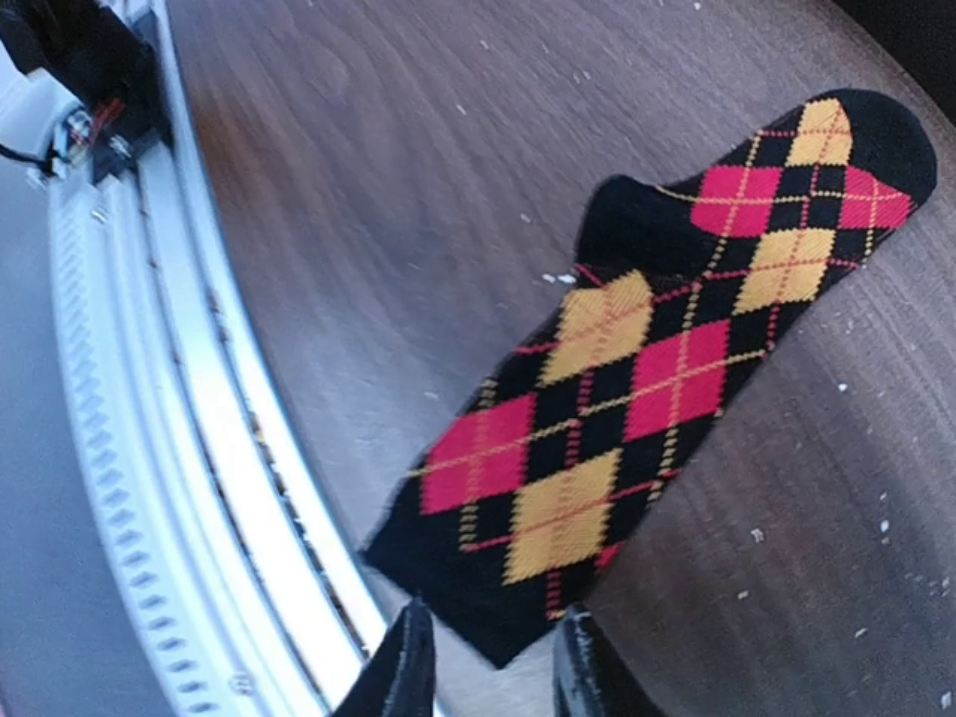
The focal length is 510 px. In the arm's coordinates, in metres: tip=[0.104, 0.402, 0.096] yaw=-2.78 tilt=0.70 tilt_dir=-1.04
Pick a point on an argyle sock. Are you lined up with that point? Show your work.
Argyle sock: at (702, 268)
Spot straight below the gripper: (527, 569)
Gap right in the image: about 0.073 m
Gap up in the image: about 0.109 m
Image right, in the arm's axes = (cos(yaw), sin(yaw)) = (cos(-2.78), sin(-2.78)) = (-0.935, -0.354)
Image up, in the arm's axes = (-sin(yaw), cos(yaw)) = (0.354, -0.935)
Move = gap right * image right + gap up * image up = 0.073 * (-0.935, -0.354) + 0.109 * (0.354, -0.935) = (-0.030, -0.128) m
New position = tip + move = (0.104, 0.402) + (-0.030, -0.128) = (0.074, 0.274) m
Length of the move = sqrt((-0.030)^2 + (-0.128)^2) = 0.131 m
Lined up (within 0.02 m)? 0.131 >= 0.02, so no
